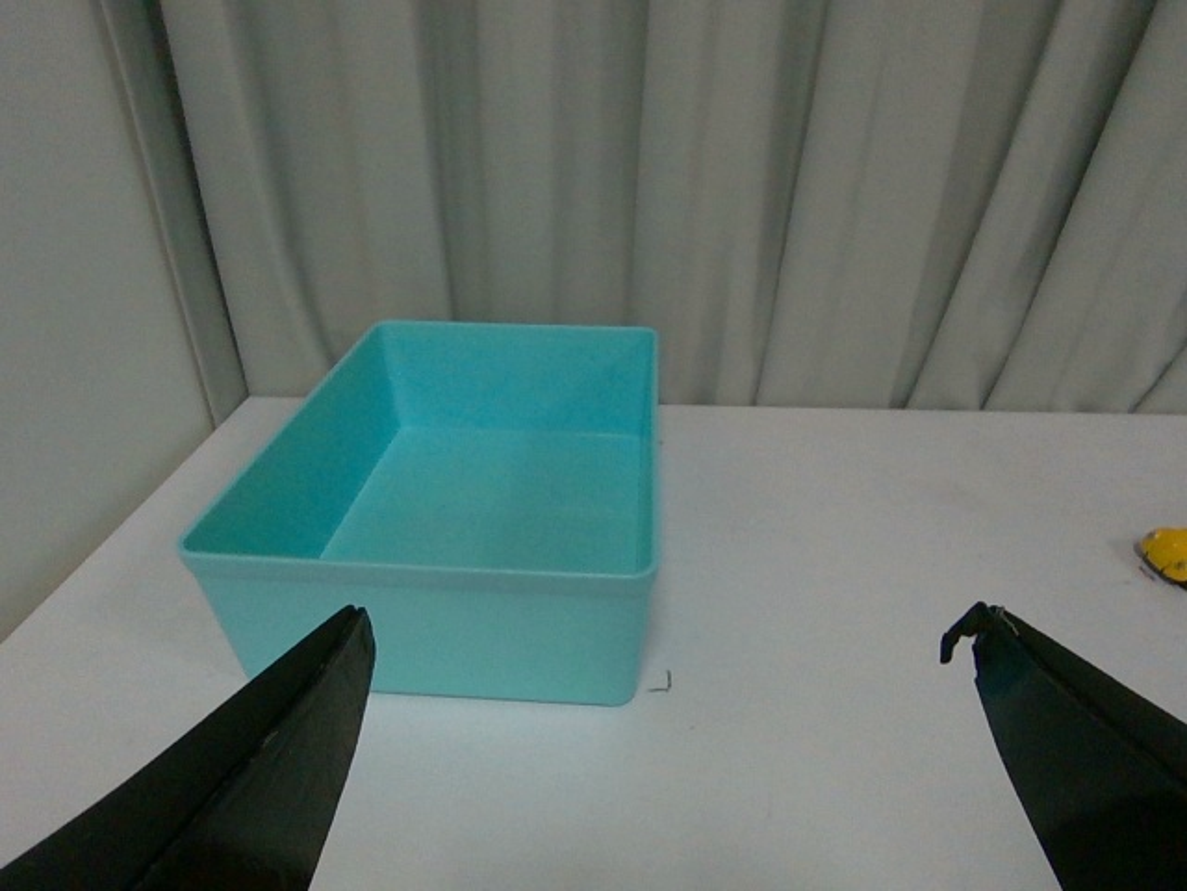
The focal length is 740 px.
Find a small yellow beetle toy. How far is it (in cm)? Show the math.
Position in the image: (1163, 546)
Edges: (1161, 528), (1161, 578)
Span in the image = 578 - 528 = 50 px
Physical span ~ 3.5 cm
Depth = focal length * physical span / span in the image = 740 * 3.5 / 50 = 51.8 cm
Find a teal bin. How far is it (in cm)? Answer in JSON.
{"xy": [459, 487], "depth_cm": 58.9}
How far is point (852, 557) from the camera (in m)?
0.525
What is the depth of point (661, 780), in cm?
37.1
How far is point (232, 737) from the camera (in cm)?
7.3
